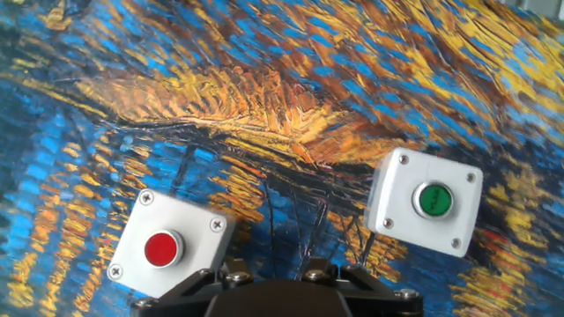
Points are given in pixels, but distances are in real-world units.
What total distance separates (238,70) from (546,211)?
1.079ft

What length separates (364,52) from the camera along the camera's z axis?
1.335ft

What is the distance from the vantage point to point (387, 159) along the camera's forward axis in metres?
0.337

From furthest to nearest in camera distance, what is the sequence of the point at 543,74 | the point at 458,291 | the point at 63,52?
the point at 63,52 > the point at 543,74 > the point at 458,291

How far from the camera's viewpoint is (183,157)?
1.314ft

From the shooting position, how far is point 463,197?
0.313m

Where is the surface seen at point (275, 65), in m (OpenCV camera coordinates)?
(-0.009, -0.092, 0.409)

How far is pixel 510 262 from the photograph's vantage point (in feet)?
1.223

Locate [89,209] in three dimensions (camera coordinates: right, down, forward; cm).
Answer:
(-19.4, 5.4, 39.8)

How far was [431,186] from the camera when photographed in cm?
30.5

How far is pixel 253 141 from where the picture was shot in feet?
1.310

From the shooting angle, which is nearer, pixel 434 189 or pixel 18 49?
pixel 434 189

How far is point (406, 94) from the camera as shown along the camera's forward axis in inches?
15.72

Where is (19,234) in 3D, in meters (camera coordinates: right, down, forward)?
(-0.264, 0.079, 0.398)

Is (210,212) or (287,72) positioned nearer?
(210,212)

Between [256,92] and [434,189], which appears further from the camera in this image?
[256,92]

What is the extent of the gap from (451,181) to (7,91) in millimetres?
444

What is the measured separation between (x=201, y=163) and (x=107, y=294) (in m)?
0.154

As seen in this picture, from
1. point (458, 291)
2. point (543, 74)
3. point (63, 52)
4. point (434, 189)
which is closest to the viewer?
point (434, 189)

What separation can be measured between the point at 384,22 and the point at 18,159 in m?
0.400

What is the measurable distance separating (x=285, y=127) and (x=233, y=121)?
5.3 cm

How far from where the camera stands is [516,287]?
370mm

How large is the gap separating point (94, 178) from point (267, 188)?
17.4 centimetres
